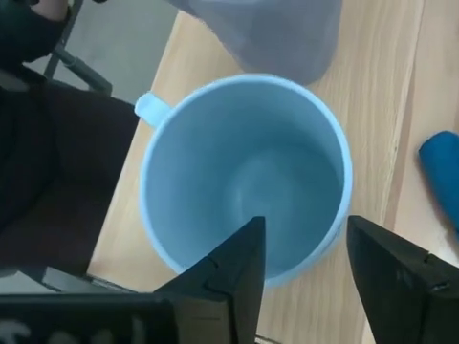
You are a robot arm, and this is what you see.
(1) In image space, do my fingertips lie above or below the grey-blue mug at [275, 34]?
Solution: Below
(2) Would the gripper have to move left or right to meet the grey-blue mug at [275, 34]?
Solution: Left
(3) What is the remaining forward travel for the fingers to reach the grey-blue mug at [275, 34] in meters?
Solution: 0.077 meters
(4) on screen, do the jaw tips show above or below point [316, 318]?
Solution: Above
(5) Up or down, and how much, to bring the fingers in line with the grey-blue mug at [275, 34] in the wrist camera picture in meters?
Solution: Up by 0.067 meters
